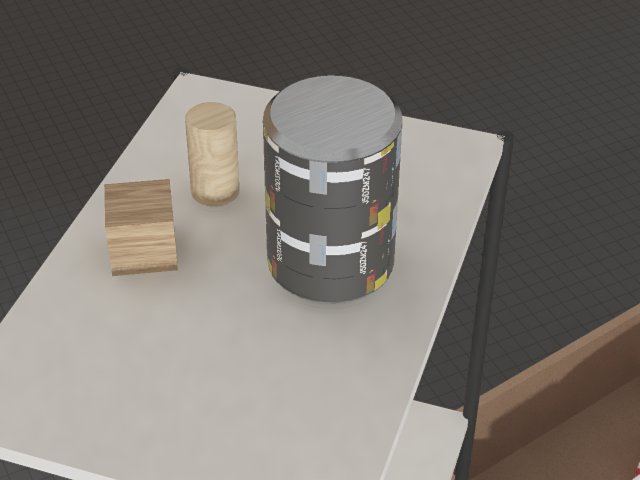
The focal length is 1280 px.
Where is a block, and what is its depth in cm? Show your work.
Position in the image: (140, 227)
Opposite edges: (135, 182), (143, 272)
Span in pixels = sqrt((143 - 135)^2 + (272 - 182)^2) = 90 px
Real span: about 5.2 cm
Depth = focal length * real span / span in pixels = 1280 * 5.2 / 90 = 74.0 cm
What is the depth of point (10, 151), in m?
1.748
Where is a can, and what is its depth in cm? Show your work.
Position in the image: (331, 187)
Opposite edges: (332, 76), (332, 302)
Span in pixels = 302 - 76 = 226 px
Real span: about 12.6 cm
Depth = focal length * real span / span in pixels = 1280 * 12.6 / 226 = 71.4 cm
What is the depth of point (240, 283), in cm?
73.7
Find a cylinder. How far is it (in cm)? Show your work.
Position in the image: (212, 153)
Opposite edges: (209, 102), (214, 205)
Span in pixels = sqrt((214 - 209)^2 + (205 - 102)^2) = 103 px
Real span: about 6.4 cm
Depth = focal length * real span / span in pixels = 1280 * 6.4 / 103 = 79.5 cm
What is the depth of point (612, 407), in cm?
141.1
